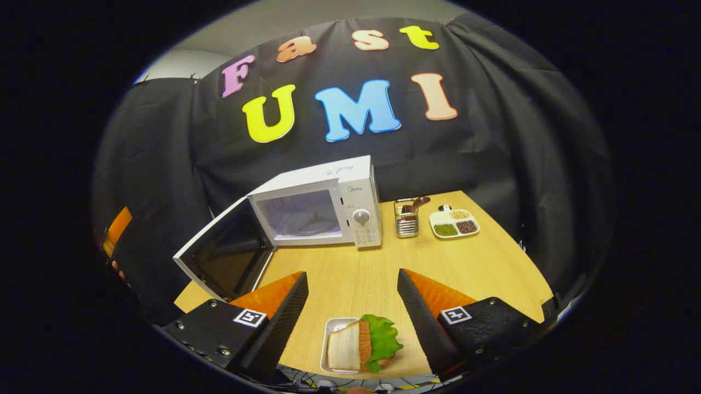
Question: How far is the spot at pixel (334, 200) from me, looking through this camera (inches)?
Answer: ~19.0 in

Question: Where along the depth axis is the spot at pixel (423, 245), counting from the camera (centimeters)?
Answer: ~46.6 cm

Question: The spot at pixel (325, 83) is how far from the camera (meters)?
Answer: ~0.647 m

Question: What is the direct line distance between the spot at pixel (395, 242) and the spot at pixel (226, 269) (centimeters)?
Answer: ~48.7 cm

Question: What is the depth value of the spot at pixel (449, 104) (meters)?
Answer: ~0.613 m

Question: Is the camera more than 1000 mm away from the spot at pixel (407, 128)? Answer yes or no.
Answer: No

